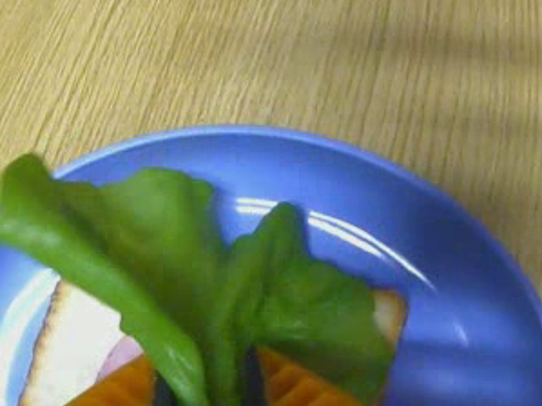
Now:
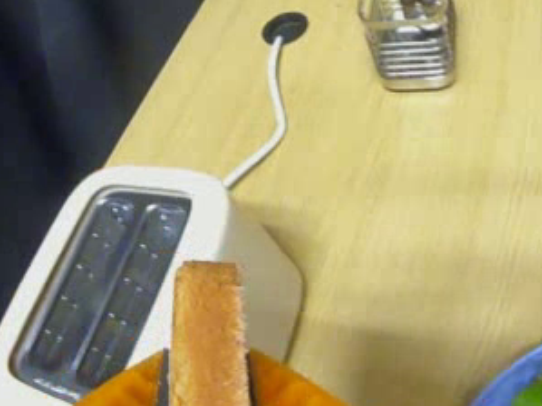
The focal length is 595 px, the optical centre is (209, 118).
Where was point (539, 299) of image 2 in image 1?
[138, 76]
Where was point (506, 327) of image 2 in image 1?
[80, 117]
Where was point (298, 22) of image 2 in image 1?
out of view
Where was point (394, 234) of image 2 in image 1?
out of view
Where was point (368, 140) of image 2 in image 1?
out of view
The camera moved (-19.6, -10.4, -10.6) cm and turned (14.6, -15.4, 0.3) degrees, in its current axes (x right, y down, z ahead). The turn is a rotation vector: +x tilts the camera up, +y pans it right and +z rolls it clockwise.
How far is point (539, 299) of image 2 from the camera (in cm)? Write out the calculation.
Match in image 1: (138, 76)
Lens distortion: too large to triangulate
Depth ≈ 35.9 cm
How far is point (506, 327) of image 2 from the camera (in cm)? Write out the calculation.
Match in image 1: (80, 117)
Lens distortion: too large to triangulate
Depth ≈ 35.8 cm
